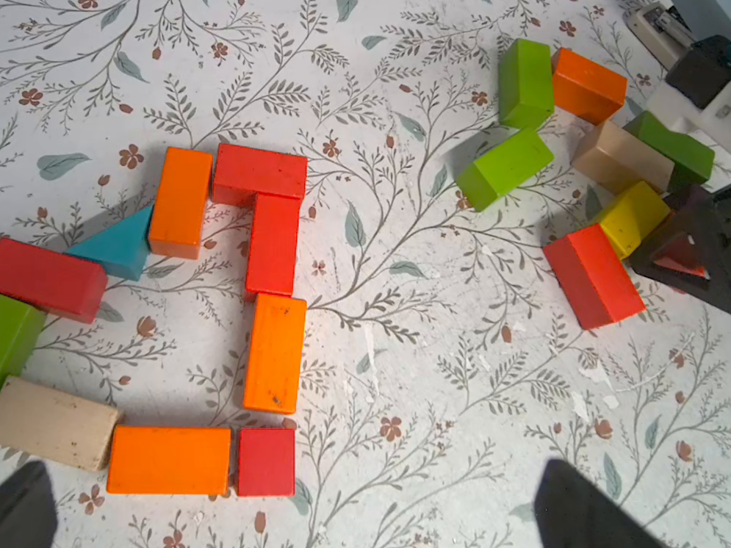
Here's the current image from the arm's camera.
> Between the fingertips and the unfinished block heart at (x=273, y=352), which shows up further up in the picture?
In the picture, the unfinished block heart at (x=273, y=352) appears further up.
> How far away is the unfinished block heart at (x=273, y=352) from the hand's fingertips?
Around 18.4 centimeters to the unfinished block heart at (x=273, y=352).
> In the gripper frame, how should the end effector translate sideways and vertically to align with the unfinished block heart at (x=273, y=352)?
Aligning the claw with the unfinished block heart at (x=273, y=352) in the gripper's own frame takes 1.1 centimeters left and 10.7 centimeters down.
